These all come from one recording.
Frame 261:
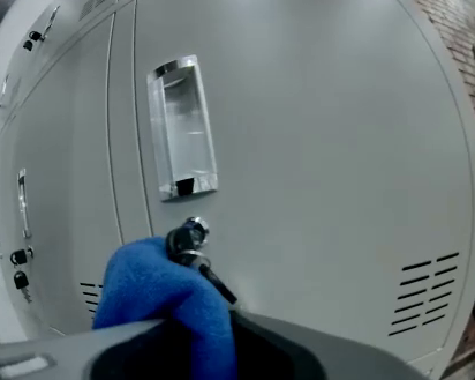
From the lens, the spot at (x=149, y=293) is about 2.6 in away.
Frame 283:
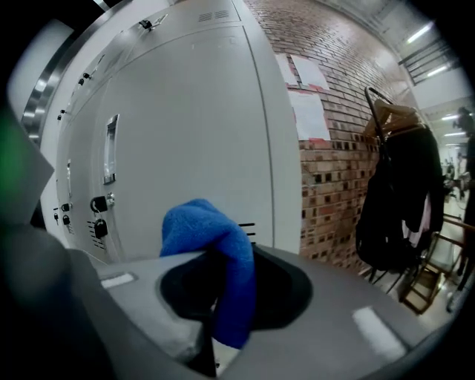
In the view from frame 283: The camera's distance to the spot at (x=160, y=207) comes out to 4.8 in.
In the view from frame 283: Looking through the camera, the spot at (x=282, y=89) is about 3.9 in away.
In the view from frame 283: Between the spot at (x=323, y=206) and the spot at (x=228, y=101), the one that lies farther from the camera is the spot at (x=323, y=206).
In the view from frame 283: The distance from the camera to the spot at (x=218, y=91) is 4.0 in.
